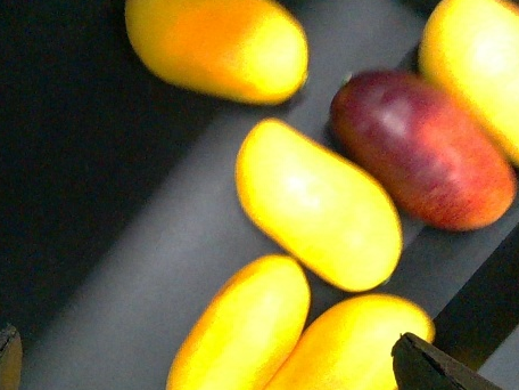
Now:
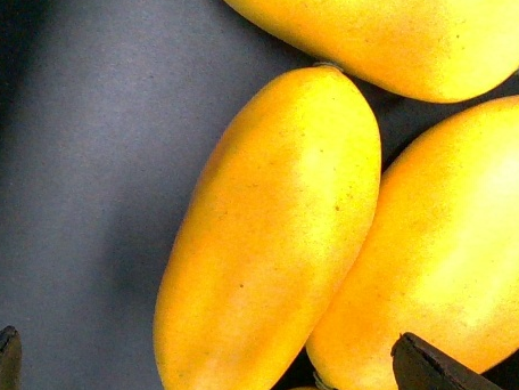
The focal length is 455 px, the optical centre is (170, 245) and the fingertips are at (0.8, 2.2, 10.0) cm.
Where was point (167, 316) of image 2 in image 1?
[180, 366]
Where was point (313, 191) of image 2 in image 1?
[265, 315]
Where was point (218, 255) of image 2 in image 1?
[212, 336]
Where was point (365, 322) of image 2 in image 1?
out of view
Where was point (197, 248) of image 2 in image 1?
[204, 330]
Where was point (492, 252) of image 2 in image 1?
[354, 371]
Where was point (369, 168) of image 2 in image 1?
[298, 312]
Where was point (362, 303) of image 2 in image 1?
[286, 384]
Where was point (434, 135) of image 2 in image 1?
[338, 305]
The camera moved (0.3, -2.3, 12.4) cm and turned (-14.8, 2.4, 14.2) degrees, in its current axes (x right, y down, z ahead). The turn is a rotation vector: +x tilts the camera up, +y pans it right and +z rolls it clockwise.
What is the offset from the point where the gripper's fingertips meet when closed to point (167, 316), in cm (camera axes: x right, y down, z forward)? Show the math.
Same point in image 1: (180, 366)
Lens distortion: small
Corrected for the turn = (180, 366) rotated by (14.8, -2.4, -14.2) degrees = (175, 243)
Parallax in y = 243 − 316 = -73 px
Pixels from centre = 243 − 245 = -2 px
Depth = (focal length × move down − pixels from centre × move ahead) ÷ parallax = (455 × (-2.3) − (-2) × 12.4) ÷ (-73) = (-1046.5 − (-24.8)) ÷ (-73) = -1021.7 ÷ (-73) = 14.0 cm
Right of the camera = (x − centre x) × depth ÷ focal length = (167 − 170) × 14.0 ÷ 455 = -0.1 cm
Down from the camera = (y − centre y) × depth ÷ focal length = (316 − 245) × 14.0 ÷ 455 = 2.2 cm
From the fingertips = (right, down, depth) − fingertips = (-0.1, 2.2, 14.0) − (0.8, 2.2, 10.0) = (-0.9, 0.0, 4.0) cm
Would closing now pinch that exact spot? no
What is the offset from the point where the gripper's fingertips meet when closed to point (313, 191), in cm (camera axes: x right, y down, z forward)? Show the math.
Same point in image 1: (265, 315)
Lens distortion: small
Corrected for the turn = (265, 315) rotated by (14.8, -2.4, -14.2) degrees = (245, 175)
Parallax in x = 245 − 313 = -68 px
Pixels from centre = 245 − 170 = 75 px
Depth = (focal length × move right − pixels from centre × move ahead) ÷ parallax = (455 × 0.3 − 75 × 12.4) ÷ (-68) = (136.5 − 930) ÷ (-68) = -793.5 ÷ (-68) = 11.7 cm
Right of the camera = (x − centre x) × depth ÷ focal length = (313 − 170) × 11.7 ÷ 455 = 3.7 cm
Down from the camera = (y − centre y) × depth ÷ focal length = (191 − 245) × 11.7 ÷ 455 = -1.4 cm
From the fingertips = (right, down, depth) − fingertips = (3.7, -1.4, 11.7) − (0.8, 2.2, 10.0) = (2.9, -3.6, 1.7) cm
Would closing now pinch that exact spot? no
